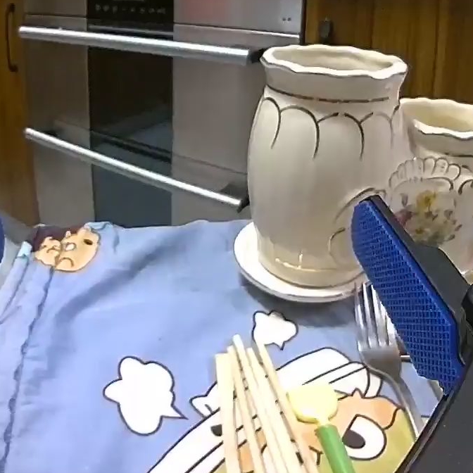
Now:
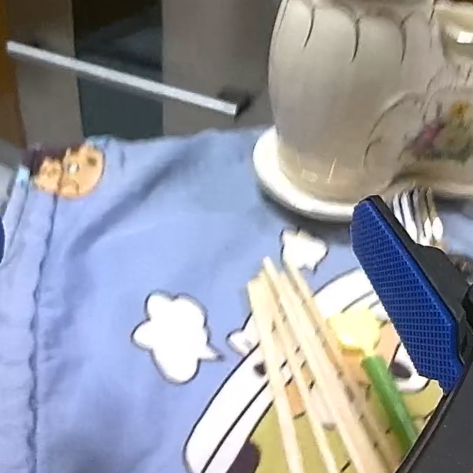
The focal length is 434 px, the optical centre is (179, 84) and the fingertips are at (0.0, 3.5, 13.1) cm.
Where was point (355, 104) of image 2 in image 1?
[318, 198]
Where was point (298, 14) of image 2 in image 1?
[268, 117]
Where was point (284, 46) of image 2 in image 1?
[257, 146]
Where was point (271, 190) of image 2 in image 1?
[250, 275]
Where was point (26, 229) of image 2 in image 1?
[22, 295]
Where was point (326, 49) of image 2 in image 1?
[291, 149]
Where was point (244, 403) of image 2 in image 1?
[197, 457]
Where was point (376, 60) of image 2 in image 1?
[337, 158]
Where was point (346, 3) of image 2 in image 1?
[309, 105]
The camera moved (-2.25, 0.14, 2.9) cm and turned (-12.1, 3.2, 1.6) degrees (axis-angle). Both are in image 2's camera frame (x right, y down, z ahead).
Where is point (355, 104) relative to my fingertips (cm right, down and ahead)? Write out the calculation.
In image 1: (318, 198)
Lens distortion: large, but it mostly cancels out here
Corrected for the turn = (318, 198) rotated by (12.1, -3.2, -1.6) degrees = (290, 99)
Parallax in x = 290 − 355 = -65 px
Pixels from centre = 290 − 179 = 111 px
Depth = (focal length × move right − pixels from centre × move ahead) ÷ parallax = (434 × (-2.25) − 111 × 2.9) ÷ (-65) = (-976.5 − 321.9) ÷ (-65) = -1298.4 ÷ (-65) = 20.0 cm
Right of the camera ≈ 8.6 cm
Down from the camera ≈ 1.0 cm
Offset = (right, down, depth) − fingertips = (8.6, 1.0, 20.0) − (0.0, 3.5, 13.1) = (8.6, -2.5, 6.9) cm
Would the fingertips close on that exact spot? no
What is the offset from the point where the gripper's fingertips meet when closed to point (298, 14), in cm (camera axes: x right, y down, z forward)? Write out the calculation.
In image 1: (268, 117)
Lens distortion: small
Corrected for the turn = (268, 117) rotated by (12.1, -3.2, -1.6) degrees = (243, 23)
Parallax in x = 243 − 298 = -55 px
Pixels from centre = 243 − 179 = 64 px
Depth = (focal length × move right − pixels from centre × move ahead) ÷ parallax = (434 × (-2.25) − 64 × 2.9) ÷ (-55) = (-976.5 − 185.6) ÷ (-55) = -1162.1 ÷ (-55) = 21.1 cm
Right of the camera ≈ 6.0 cm
Down from the camera ≈ -3.5 cm
Offset = (right, down, depth) − fingertips = (6.0, -3.5, 21.1) − (0.0, 3.5, 13.1) = (6.0, -7.0, 8.0) cm
Would the fingertips close on that exact spot? no
